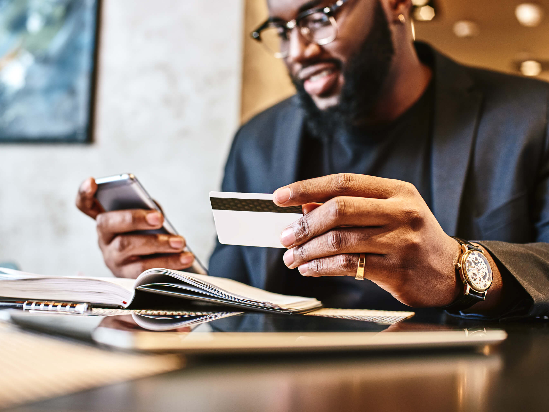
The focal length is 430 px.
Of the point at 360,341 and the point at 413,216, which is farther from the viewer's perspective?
the point at 413,216

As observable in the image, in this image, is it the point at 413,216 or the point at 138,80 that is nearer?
the point at 413,216

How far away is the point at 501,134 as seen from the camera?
1098 millimetres

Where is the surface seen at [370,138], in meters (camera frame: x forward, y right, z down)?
(1.31, 0.29, -0.20)

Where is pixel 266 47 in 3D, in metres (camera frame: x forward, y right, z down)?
(1.61, -0.03, -0.59)

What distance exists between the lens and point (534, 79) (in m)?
1.22

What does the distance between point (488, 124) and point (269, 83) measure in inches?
41.6

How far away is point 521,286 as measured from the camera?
0.63 meters

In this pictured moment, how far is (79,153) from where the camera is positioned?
1940mm

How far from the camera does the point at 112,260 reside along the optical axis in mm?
968

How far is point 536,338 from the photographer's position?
0.48 meters

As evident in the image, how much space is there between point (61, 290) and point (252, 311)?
29cm

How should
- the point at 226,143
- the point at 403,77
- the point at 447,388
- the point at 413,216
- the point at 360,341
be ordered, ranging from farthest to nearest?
the point at 226,143 → the point at 403,77 → the point at 413,216 → the point at 360,341 → the point at 447,388

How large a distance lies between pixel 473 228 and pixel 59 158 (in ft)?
5.70

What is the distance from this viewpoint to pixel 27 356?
0.28 m

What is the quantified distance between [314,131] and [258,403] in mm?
1160

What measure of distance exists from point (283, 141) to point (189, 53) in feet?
2.72

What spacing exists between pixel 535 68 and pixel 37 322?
17.5 ft

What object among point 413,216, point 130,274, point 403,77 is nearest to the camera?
point 413,216

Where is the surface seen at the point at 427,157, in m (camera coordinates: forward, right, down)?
(1.24, 0.43, -0.14)

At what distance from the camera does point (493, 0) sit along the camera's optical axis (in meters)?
3.52

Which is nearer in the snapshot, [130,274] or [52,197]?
[130,274]

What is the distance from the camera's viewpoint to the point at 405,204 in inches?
21.5
